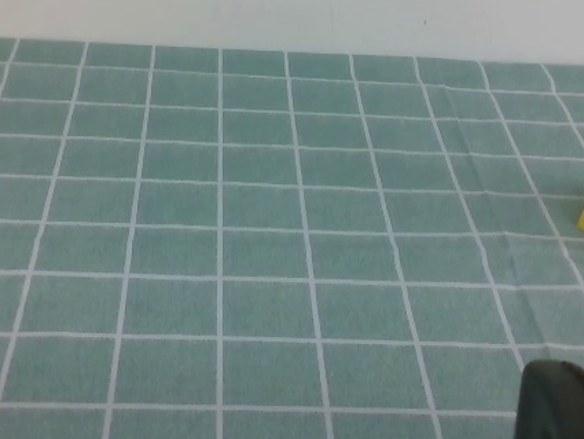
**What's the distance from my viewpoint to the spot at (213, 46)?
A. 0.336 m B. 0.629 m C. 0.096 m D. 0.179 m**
B

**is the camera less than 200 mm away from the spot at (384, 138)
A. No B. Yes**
A

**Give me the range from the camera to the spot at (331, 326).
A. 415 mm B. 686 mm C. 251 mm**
A

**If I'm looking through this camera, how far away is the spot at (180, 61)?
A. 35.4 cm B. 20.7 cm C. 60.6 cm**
C

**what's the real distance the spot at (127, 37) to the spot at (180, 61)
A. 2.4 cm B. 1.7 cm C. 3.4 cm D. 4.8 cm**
D

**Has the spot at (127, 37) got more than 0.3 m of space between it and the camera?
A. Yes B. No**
A

